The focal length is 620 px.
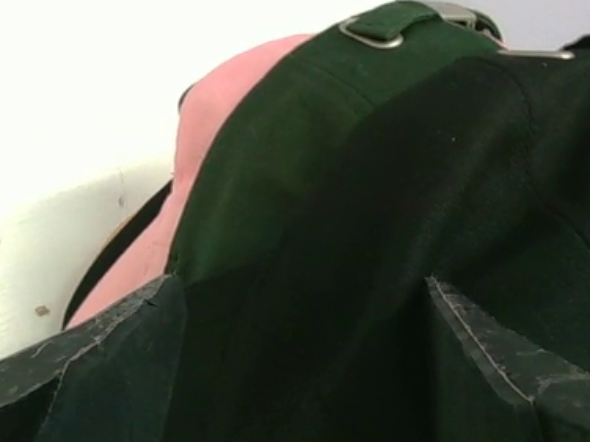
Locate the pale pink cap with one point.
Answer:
(198, 119)

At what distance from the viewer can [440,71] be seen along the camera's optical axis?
16.8 cm

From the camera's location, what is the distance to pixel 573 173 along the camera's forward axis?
15.3 cm

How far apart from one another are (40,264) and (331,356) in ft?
0.735

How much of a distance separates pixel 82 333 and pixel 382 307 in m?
0.064

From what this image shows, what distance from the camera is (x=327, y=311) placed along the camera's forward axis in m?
0.143

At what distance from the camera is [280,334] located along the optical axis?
14.6 cm

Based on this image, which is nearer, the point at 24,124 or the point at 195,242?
the point at 195,242

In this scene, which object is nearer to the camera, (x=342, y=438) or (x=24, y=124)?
(x=342, y=438)

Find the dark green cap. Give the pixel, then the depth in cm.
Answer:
(537, 232), 14.7 cm

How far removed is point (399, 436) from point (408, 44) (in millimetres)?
115

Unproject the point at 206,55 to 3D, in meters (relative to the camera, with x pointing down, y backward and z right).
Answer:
(-0.111, -0.415, -0.059)

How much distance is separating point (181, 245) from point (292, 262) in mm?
37

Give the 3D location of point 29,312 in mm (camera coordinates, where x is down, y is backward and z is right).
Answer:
(45, -307, -130)

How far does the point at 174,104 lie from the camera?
1.279ft

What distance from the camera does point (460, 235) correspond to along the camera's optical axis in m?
0.144

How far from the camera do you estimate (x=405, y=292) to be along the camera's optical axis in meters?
0.138

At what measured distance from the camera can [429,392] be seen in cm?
13.3

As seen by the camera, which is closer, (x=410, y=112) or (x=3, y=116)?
(x=410, y=112)
